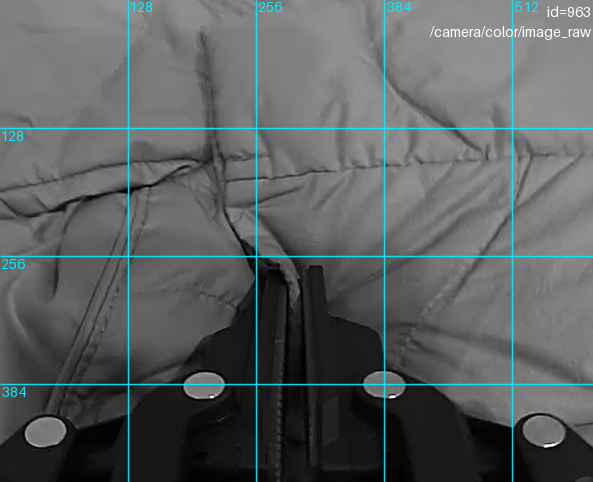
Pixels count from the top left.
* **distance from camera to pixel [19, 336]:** 10.6 cm
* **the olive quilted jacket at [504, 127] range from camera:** 13.3 cm
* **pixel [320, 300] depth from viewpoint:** 10.4 cm
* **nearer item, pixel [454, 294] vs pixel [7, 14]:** pixel [454, 294]
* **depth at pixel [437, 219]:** 12.3 cm
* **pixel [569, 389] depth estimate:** 10.2 cm
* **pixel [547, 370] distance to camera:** 10.5 cm
